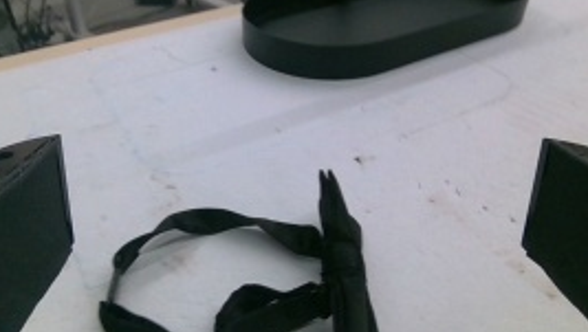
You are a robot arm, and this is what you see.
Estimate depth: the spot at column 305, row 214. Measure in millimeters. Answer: Somewhere near 264 mm.
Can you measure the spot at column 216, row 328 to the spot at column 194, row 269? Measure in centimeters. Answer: 4.2 cm or so.
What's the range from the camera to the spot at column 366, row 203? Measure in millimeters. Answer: 272 mm or so.
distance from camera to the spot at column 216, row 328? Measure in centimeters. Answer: About 19.9 cm.
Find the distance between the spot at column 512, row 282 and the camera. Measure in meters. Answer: It's 0.236 m away.
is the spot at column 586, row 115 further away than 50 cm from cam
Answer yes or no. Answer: No
